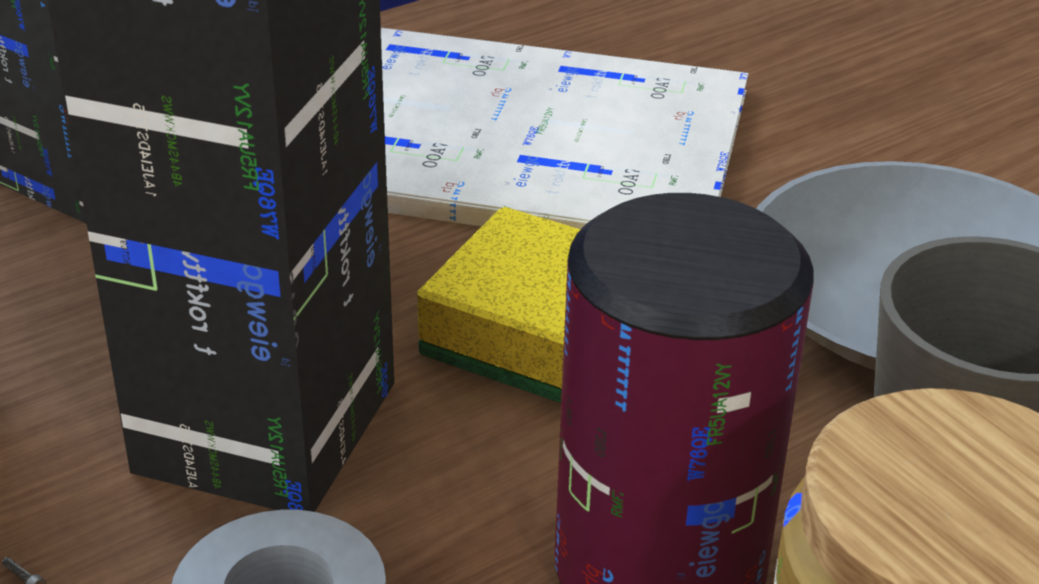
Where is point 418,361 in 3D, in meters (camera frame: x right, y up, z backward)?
(-0.037, -0.025, -0.572)

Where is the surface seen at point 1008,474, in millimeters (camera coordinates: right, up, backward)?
(110, -41, -351)

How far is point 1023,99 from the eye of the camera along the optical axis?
2.433ft

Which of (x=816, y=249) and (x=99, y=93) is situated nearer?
(x=99, y=93)

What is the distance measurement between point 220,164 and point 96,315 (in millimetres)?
183

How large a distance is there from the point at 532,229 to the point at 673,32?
0.24m

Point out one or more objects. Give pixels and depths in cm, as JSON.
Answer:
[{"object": "can", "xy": [677, 391], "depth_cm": 40.4}]

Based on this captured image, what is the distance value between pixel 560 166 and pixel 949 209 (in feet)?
0.53

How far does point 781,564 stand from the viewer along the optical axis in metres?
0.36

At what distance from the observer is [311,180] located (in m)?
0.45

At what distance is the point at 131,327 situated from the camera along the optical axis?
1.574 feet

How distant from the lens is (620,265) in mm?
411

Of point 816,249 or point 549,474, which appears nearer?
point 549,474

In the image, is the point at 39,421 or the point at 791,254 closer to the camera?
the point at 791,254

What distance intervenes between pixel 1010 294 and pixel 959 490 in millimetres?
140

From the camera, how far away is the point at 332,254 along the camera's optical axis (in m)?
0.48

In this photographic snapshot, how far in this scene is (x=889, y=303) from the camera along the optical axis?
438mm

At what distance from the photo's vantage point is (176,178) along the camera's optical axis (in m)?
0.44
